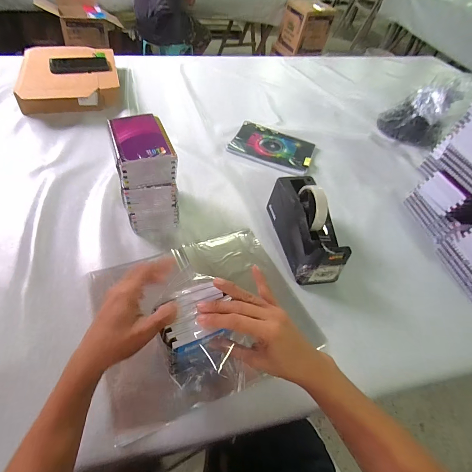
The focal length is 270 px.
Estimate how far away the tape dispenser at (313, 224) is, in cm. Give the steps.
Opposite edges: (285, 176), (331, 282)
Physical span ≈ 22.0 cm
Apparent span = √((331 - 285)² + (282 - 176)²) = 116 px
Distance = focal length × physical span / apparent span = 270 × 22.0 / 116 = 51.2 cm
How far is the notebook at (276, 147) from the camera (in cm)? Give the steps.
Opposite edges: (235, 135), (311, 161)
Physical span ≈ 22.8 cm
Apparent span = √((311 - 235)² + (161 - 135)²) = 80 px
Distance = focal length × physical span / apparent span = 270 × 22.8 / 80 = 77.0 cm
